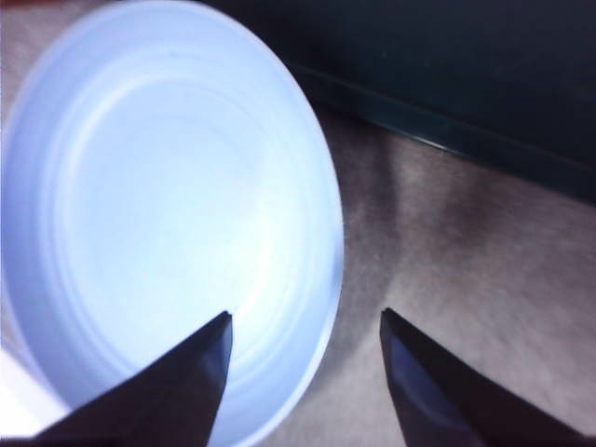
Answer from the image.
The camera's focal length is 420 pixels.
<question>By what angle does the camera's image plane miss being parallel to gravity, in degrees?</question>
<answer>63°</answer>
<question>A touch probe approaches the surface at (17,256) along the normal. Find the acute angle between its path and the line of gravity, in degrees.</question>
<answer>52°</answer>
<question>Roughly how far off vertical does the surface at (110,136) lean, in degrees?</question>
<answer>71°</answer>
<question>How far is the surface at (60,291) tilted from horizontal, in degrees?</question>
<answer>38°</answer>
